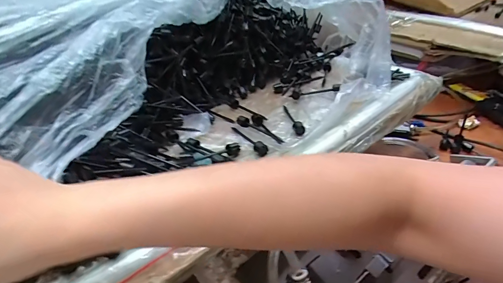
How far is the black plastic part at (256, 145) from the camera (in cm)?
41.6
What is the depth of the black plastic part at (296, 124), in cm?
44.9
